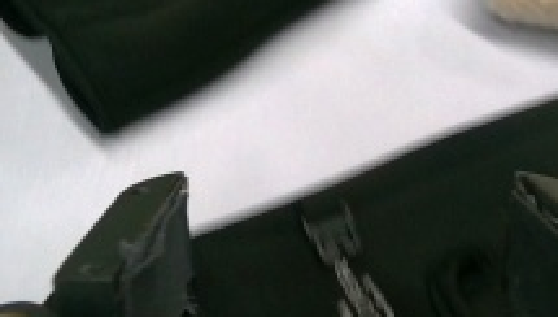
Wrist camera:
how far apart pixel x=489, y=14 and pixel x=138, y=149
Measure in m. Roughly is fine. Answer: 0.14 meters
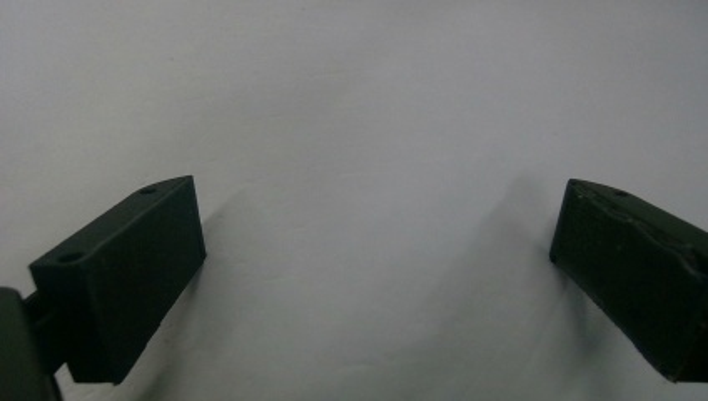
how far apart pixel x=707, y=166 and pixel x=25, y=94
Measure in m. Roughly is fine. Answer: 0.22 meters
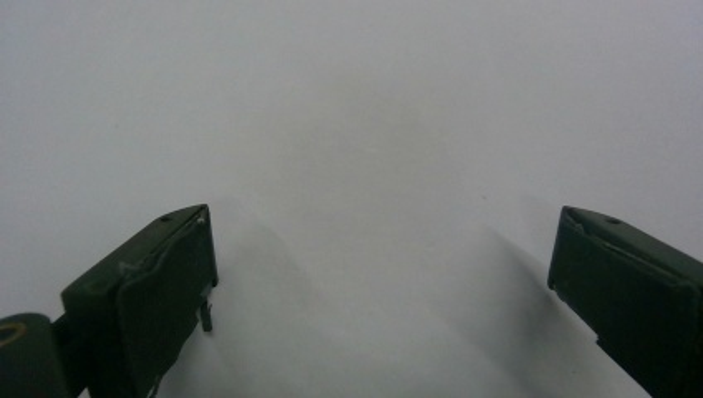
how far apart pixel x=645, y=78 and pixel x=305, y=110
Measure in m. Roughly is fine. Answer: 0.14 meters
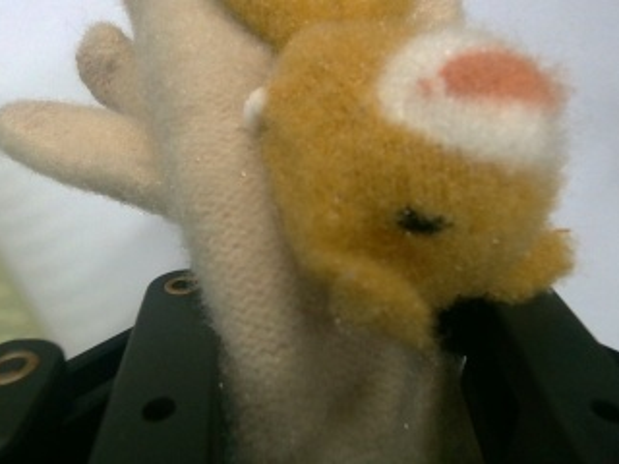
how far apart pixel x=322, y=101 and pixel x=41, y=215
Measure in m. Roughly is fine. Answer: 0.21 meters
